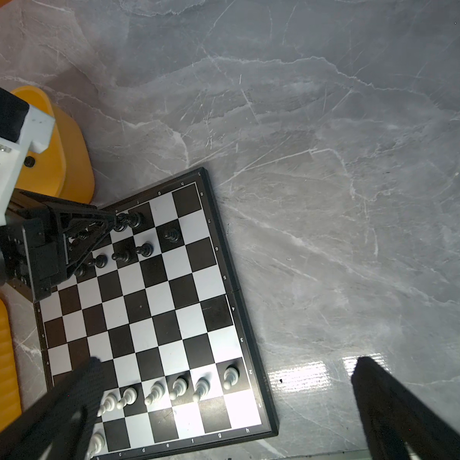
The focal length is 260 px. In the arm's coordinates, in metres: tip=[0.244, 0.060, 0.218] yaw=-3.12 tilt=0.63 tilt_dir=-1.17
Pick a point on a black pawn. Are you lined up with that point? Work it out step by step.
Black pawn: at (145, 250)
Spot straight below the gripper: (272, 289)
Gap right in the image: about -0.144 m
Gap up in the image: about 0.043 m
Image right, in the arm's axes = (cos(yaw), sin(yaw)) = (cos(-3.12), sin(-3.12)) = (-1.000, -0.022)
Image up, in the arm's axes = (-sin(yaw), cos(yaw)) = (0.022, -1.000)
Move = gap right * image right + gap up * image up = -0.144 * (-1.000, -0.022) + 0.043 * (0.022, -1.000) = (0.145, -0.040) m
New position = tip + move = (0.244, 0.060) + (0.145, -0.040) = (0.389, 0.020) m
Distance to move = sqrt(0.145^2 + (-0.040)^2) = 0.150 m
Lined up (within 0.02 m)? 0.150 >= 0.02, so no
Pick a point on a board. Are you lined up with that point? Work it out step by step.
Board: at (152, 313)
Spot straight below the gripper: (272, 289)
Gap right in the image: about -0.141 m
Gap up in the image: about -0.028 m
Image right, in the arm's axes = (cos(yaw), sin(yaw)) = (cos(-3.12), sin(-3.12)) = (-1.000, -0.022)
Image up, in the arm's axes = (-sin(yaw), cos(yaw)) = (0.022, -1.000)
Move = gap right * image right + gap up * image up = -0.141 * (-1.000, -0.022) + (-0.028) * (0.022, -1.000) = (0.140, 0.031) m
New position = tip + move = (0.244, 0.060) + (0.140, 0.031) = (0.384, 0.091) m
Distance to move = sqrt(0.140^2 + 0.031^2) = 0.143 m
Lined up (within 0.02 m)? 0.143 >= 0.02, so no
